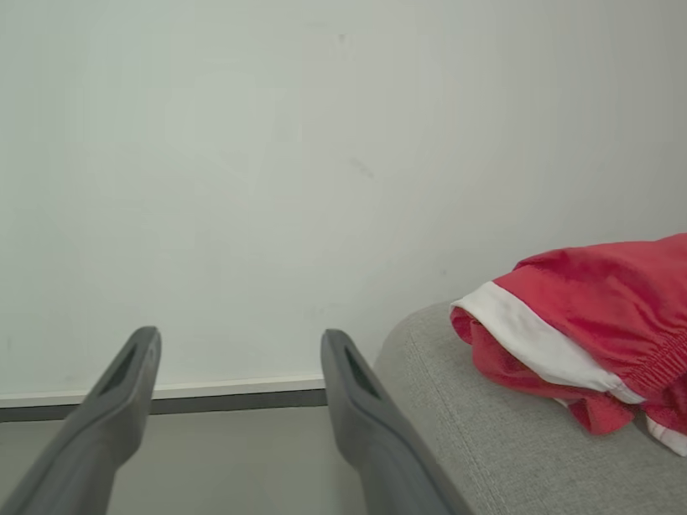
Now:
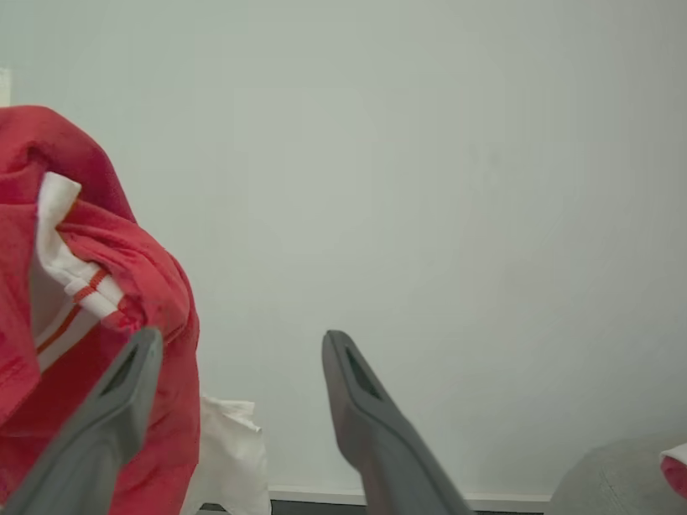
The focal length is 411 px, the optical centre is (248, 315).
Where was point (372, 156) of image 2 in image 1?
[214, 18]
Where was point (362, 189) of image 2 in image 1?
[207, 59]
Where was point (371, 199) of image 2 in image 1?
[216, 70]
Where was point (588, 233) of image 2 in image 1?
[423, 117]
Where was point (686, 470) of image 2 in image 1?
[467, 316]
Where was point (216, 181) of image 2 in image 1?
[38, 41]
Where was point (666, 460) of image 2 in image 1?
[454, 310]
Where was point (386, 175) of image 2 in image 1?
[230, 43]
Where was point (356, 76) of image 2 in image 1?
out of view
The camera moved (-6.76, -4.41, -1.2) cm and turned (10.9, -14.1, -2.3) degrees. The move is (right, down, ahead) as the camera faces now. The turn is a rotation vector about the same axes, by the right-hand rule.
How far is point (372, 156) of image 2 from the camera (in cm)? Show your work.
Match in image 1: (214, 18)
Lens distortion: small
Without the rotation = (214, 18) rotated by (-10.9, 14.1, 2.3) degrees = (324, 122)
Disparity in x = 324 - 372 = -48 px
Pixels from centre = 324 - 248 = 76 px
Depth = (focal length * move right - pixels from centre * move ahead) / disparity = (411 * (-6.76) - 76 * (-1.2)) / (-48) = (-2778.36 - (-91.2)) / (-48) = -2687.16 / (-48) = 56.0 cm
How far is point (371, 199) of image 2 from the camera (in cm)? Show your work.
Match in image 1: (216, 70)
Lens distortion: small
Without the rotation = (216, 70) rotated by (-10.9, 14.1, 2.3) degrees = (324, 165)
Disparity in x = 324 - 371 = -47 px
Pixels from centre = 324 - 248 = 76 px
Depth = (focal length * move right - pixels from centre * move ahead) / disparity = (411 * (-6.76) - 76 * (-1.2)) / (-47) = (-2778.36 - (-91.2)) / (-47) = -2687.16 / (-47) = 57.2 cm
